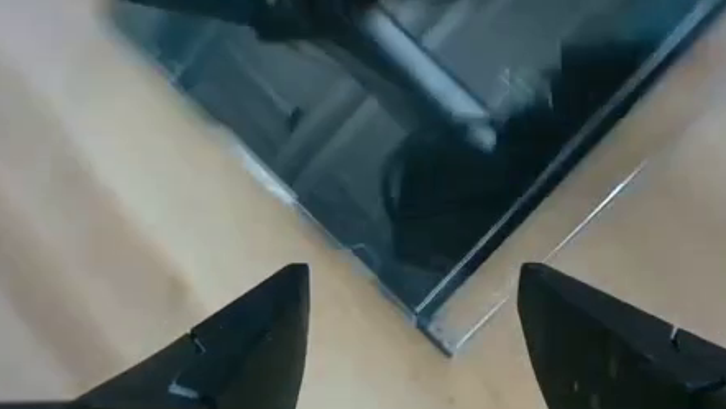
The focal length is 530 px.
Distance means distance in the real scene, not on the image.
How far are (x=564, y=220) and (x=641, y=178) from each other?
0.019 meters

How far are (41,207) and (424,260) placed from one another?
0.472 feet

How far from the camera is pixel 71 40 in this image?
176mm

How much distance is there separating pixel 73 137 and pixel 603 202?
0.166 m

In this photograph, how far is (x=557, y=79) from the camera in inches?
4.77

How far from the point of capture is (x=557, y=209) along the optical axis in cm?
12.5

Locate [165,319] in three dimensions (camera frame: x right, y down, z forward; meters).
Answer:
(-0.065, 0.038, 0.177)

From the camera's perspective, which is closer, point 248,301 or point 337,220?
point 248,301

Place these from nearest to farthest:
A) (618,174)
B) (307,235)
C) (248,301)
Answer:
(248,301)
(618,174)
(307,235)

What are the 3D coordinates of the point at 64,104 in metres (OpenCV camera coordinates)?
(-0.100, -0.034, 0.181)

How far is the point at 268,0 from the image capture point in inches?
5.77

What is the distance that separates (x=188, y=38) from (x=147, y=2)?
1.8 cm

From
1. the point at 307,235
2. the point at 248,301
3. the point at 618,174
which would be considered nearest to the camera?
the point at 248,301

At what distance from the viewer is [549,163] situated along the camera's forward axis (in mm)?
125

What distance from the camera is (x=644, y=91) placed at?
114 millimetres

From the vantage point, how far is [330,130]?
145 millimetres

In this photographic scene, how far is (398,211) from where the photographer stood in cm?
14.1

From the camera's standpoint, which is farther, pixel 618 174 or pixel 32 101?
pixel 32 101

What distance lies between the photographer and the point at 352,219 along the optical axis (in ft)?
0.482

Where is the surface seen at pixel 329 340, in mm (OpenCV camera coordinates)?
(-10, 39, 154)

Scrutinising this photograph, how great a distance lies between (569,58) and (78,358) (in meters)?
0.193

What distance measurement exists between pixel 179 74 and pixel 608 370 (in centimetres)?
14.0
